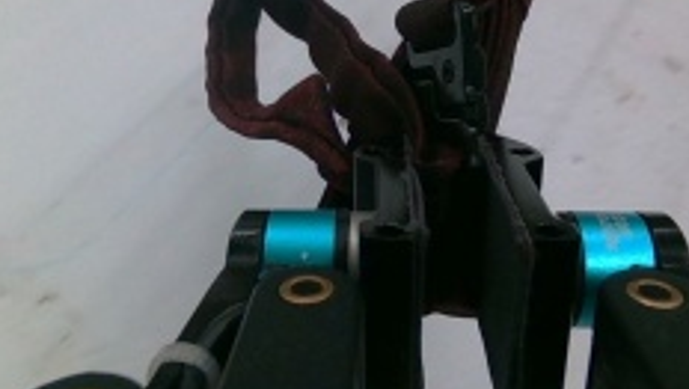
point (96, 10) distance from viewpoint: 26 cm
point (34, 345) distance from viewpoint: 19 cm
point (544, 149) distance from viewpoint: 24 cm
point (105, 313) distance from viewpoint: 20 cm
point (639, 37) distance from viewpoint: 27 cm
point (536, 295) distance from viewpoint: 8 cm
